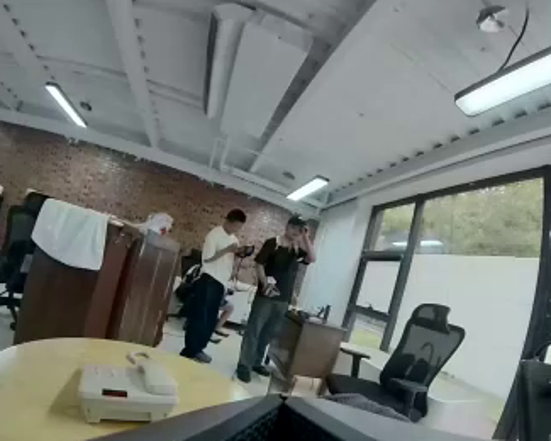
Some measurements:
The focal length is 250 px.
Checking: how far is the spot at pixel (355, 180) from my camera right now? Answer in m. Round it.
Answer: 4.07 m
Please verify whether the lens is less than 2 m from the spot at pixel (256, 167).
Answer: No
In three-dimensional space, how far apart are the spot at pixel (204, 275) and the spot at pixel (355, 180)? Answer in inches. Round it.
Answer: 114 in
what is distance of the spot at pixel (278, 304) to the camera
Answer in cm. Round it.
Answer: 239 cm
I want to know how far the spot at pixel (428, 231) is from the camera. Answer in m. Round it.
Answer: 2.91 m
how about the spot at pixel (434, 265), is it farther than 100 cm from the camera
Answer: Yes
